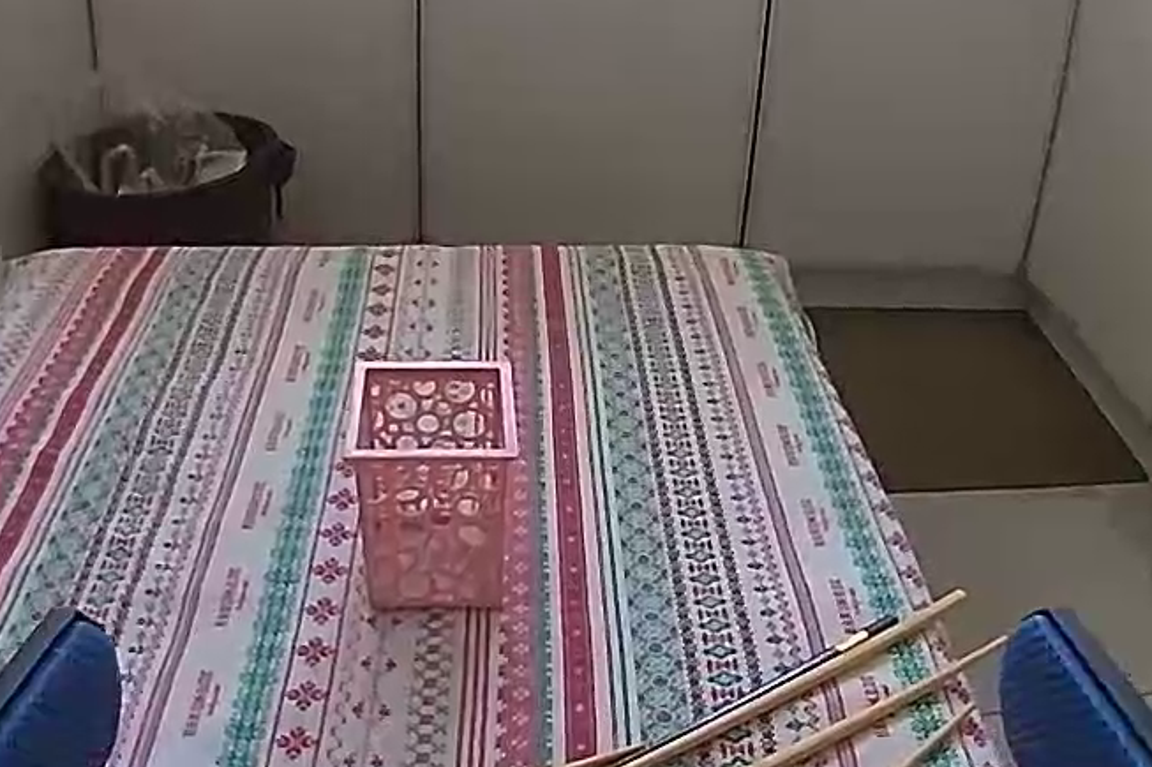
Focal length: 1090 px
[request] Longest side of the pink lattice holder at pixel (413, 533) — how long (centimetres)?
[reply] Somewhere around 12 centimetres.
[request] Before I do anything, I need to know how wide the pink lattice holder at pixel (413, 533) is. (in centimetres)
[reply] 7 centimetres or so.
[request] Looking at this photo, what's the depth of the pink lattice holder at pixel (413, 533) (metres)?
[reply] 0.50 metres or so.
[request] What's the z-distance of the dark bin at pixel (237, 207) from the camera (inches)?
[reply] 41 inches from the camera.
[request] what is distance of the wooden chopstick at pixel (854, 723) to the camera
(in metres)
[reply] I'd estimate 0.45 metres.
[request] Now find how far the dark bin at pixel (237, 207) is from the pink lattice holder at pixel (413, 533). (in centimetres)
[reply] It comes to 64 centimetres.
